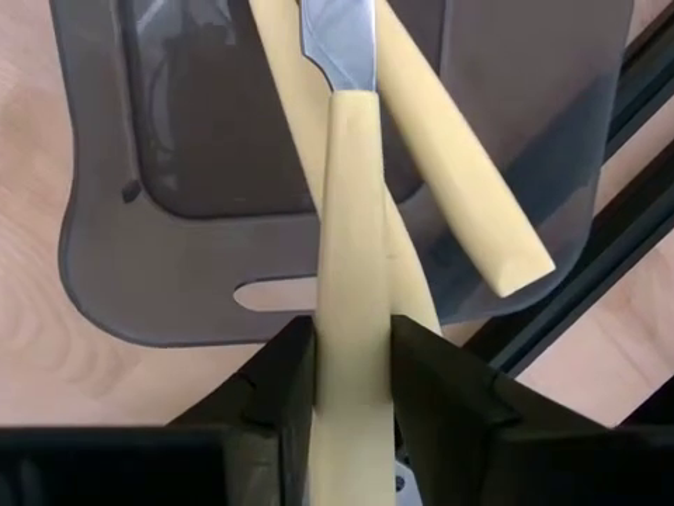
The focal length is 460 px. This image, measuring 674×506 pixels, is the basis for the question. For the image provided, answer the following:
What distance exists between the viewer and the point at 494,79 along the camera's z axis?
19.6 cm

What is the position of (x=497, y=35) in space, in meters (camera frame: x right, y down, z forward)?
(0.065, -0.089, 0.190)

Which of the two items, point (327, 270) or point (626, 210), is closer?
point (327, 270)

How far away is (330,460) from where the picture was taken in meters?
0.093

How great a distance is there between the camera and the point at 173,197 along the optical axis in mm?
178

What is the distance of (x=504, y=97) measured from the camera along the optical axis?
0.654ft

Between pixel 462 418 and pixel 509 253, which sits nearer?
pixel 462 418

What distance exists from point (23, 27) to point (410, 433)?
0.588 feet

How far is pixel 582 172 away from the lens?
219mm

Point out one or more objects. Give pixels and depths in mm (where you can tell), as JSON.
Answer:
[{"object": "pale-handled knife", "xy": [347, 211], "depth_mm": 101}, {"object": "grey bin", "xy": [134, 281]}]

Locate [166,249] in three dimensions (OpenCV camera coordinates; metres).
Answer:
(-0.071, -0.001, 0.183)

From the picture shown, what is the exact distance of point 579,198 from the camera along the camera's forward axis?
223 millimetres

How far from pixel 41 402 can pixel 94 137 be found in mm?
120

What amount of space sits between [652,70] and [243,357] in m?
0.224

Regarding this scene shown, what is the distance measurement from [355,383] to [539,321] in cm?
17.2

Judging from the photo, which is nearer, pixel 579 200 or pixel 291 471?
pixel 291 471

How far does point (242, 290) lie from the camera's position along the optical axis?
0.198 metres

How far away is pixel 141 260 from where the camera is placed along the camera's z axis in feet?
0.593
